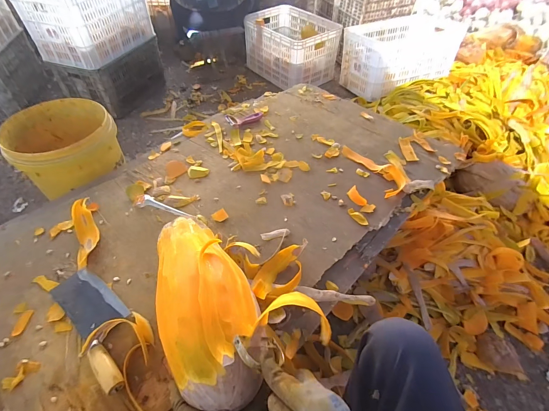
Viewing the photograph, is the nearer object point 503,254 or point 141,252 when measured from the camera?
point 141,252

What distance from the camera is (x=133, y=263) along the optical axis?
1.970 feet

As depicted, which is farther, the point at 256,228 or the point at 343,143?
the point at 343,143

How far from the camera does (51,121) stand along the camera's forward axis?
95.6 cm

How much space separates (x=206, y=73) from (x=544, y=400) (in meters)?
2.10

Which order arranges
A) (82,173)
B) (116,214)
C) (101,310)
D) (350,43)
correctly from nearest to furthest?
(101,310) < (116,214) < (82,173) < (350,43)

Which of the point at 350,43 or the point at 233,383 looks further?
the point at 350,43

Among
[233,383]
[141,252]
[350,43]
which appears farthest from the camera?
[350,43]

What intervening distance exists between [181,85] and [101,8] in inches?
22.80

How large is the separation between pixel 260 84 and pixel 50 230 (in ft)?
4.96

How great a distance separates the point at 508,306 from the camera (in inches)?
34.55

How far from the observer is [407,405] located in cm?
37.3

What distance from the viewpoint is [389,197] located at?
0.77 m

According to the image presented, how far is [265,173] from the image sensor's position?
0.81 metres

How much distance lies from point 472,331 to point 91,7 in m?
1.87

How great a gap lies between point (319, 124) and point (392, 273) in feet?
1.76

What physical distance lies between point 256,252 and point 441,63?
161.9cm

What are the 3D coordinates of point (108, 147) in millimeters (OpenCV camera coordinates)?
(-519, -181, 869)

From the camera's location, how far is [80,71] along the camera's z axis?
1.38 m

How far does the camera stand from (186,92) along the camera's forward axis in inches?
68.82

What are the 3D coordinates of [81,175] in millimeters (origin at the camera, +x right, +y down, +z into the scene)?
(-568, -87, 812)

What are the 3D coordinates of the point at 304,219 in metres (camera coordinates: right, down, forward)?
(0.072, 0.035, 0.717)

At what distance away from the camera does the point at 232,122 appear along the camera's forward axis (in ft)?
3.02
